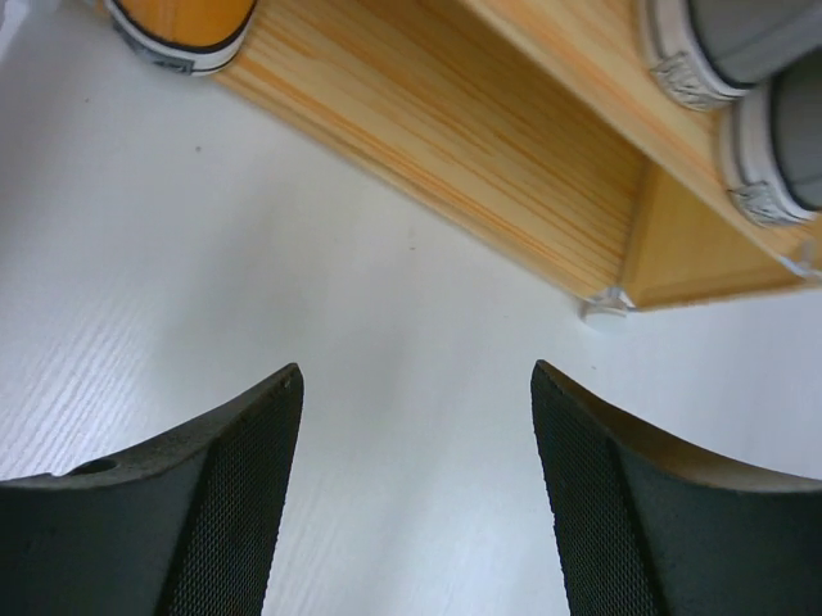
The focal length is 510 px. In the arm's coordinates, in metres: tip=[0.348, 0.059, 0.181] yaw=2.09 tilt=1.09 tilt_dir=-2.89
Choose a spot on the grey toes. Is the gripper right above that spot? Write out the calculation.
Grey toes: at (758, 77)
Spot straight below the gripper: (291, 379)
Gap right in the image ≈ 0.160 m
Gap up in the image ≈ 0.129 m
Image right, in the arm's axes = (cos(yaw), sin(yaw)) = (cos(2.09), sin(2.09)) = (-0.496, 0.868)
Image up, in the arm's axes = (-sin(yaw), cos(yaw)) = (-0.868, -0.496)
Move = gap right × image right + gap up × image up = 0.160 × (-0.496, 0.868) + 0.129 × (-0.868, -0.496) = (-0.191, 0.075) m
Target = tip + move = (0.348, 0.059) + (-0.191, 0.075) = (0.157, 0.134) m
Distance to move = √((-0.191)² + 0.075²) = 0.205 m
Lined up (within 0.02 m)? 0.205 ≥ 0.02, so no
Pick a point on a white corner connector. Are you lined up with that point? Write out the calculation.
White corner connector: at (604, 306)
Spot straight below the gripper: (291, 379)
Gap right in the image ≈ 0.229 m
Gap up in the image ≈ 0.054 m
Image right, in the arm's axes = (cos(yaw), sin(yaw)) = (cos(2.09), sin(2.09)) = (-0.496, 0.868)
Image up, in the arm's axes = (-sin(yaw), cos(yaw)) = (-0.868, -0.496)
Move = gap right × image right + gap up × image up = 0.229 × (-0.496, 0.868) + 0.054 × (-0.868, -0.496) = (-0.160, 0.172) m
Target = tip + move = (0.348, 0.059) + (-0.160, 0.172) = (0.188, 0.231) m
Distance to move = √((-0.160)² + 0.172²) = 0.235 m
Lined up (within 0.02 m)? 0.235 ≥ 0.02, so no
